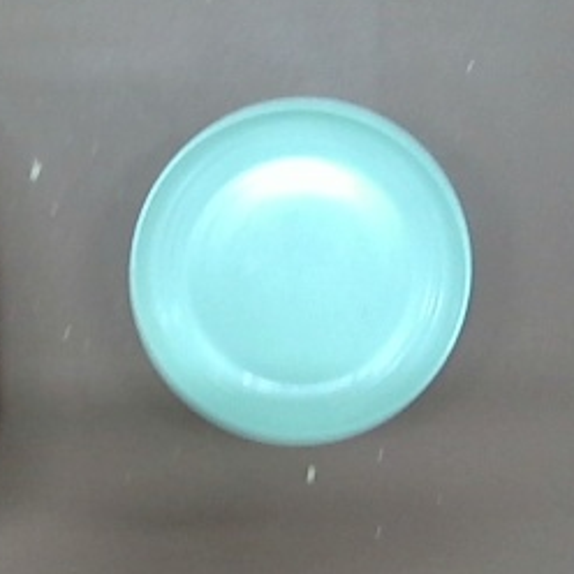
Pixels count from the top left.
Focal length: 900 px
Operator: I'm curious how wide the mint-green plate at (304, 241) is. (in m) Number only.
Robot: 0.198
Operator: How far does the camera sit from the mint-green plate at (304, 241) (m)? Number only.
Robot: 0.535
